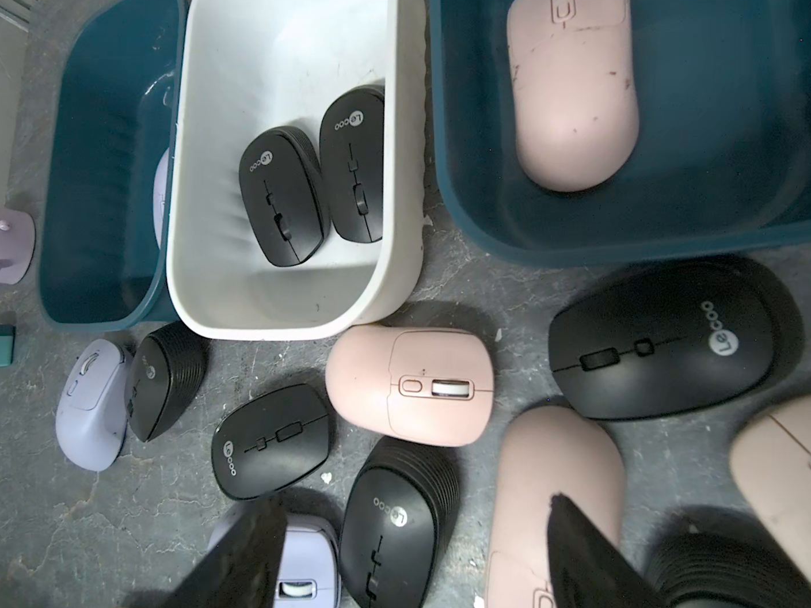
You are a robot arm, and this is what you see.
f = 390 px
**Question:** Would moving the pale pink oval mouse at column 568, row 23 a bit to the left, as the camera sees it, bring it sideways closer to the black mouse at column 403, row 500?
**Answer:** Yes

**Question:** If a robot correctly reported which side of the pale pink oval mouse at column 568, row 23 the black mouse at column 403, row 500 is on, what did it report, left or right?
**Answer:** Left

